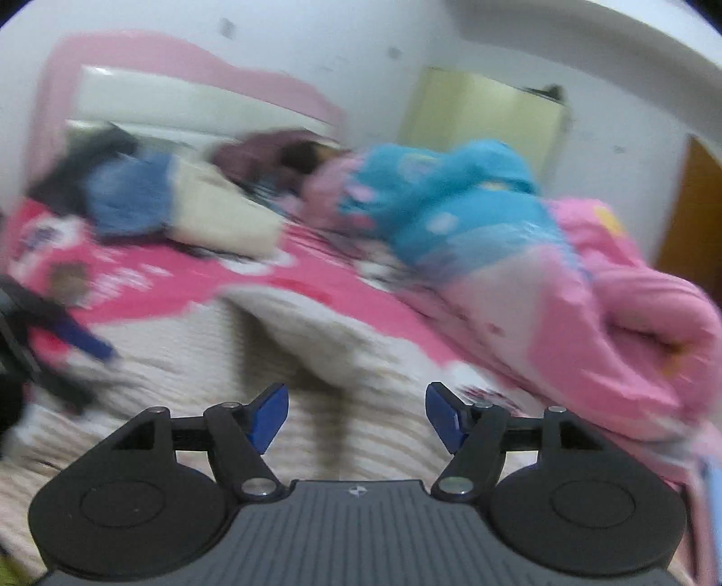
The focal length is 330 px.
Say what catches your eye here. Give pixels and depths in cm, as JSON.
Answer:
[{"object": "pink headboard", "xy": [181, 63], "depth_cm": 84.7}, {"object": "cream pillow", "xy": [217, 217], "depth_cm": 65.4}]

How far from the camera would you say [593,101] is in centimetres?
169.8

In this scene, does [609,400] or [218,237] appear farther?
[218,237]

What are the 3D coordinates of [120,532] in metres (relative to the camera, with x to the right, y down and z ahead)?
(-0.039, 0.037, 0.035)

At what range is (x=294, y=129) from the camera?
4.164ft

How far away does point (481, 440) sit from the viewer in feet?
0.24

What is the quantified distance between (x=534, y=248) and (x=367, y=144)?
1.81 metres

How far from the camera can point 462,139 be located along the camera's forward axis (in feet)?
6.53

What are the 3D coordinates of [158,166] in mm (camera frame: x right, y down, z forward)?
(-454, -322, 615)

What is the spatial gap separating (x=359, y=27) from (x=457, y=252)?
5.558ft

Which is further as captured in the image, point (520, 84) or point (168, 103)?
point (520, 84)

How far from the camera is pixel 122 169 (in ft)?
1.87

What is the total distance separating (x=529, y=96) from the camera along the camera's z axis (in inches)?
66.90

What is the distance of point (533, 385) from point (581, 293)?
0.18 m

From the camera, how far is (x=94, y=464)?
0.05 metres

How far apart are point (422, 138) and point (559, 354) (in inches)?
84.45

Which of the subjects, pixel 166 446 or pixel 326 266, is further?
pixel 326 266

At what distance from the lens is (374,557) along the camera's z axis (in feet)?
0.13
